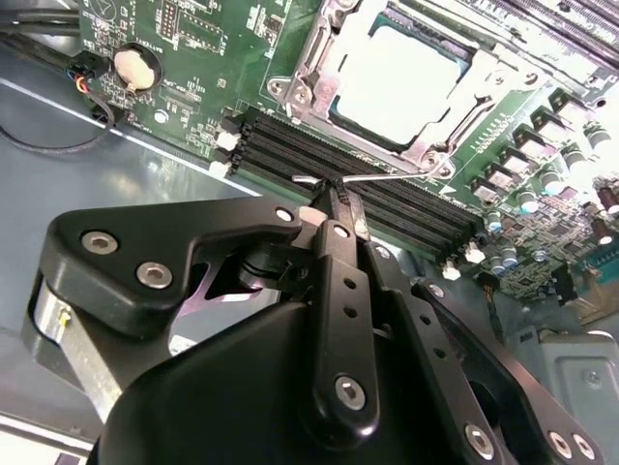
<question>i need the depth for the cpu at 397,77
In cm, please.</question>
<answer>16.1 centimetres</answer>
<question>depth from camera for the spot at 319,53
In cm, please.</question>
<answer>16.2 centimetres</answer>
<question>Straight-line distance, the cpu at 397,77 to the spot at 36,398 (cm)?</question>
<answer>17.8 centimetres</answer>
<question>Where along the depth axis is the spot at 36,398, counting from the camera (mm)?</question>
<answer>125 millimetres</answer>
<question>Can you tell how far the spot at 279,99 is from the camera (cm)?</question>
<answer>18.7 centimetres</answer>
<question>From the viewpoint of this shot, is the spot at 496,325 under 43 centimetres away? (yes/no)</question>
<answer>yes</answer>
